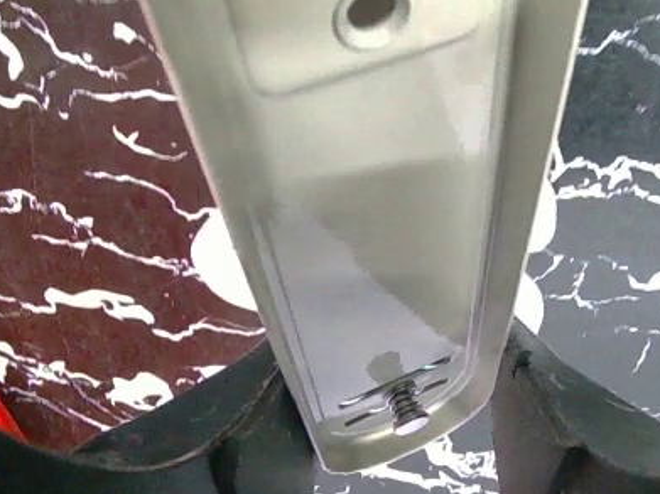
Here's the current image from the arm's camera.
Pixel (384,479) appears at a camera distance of 30.1 cm.
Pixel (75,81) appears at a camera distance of 23.3 cm.
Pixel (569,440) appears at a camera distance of 7.1 cm.
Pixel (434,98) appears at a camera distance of 6.7 cm.
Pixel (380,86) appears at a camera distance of 6.3 cm.
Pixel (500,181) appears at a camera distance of 8.0 cm.
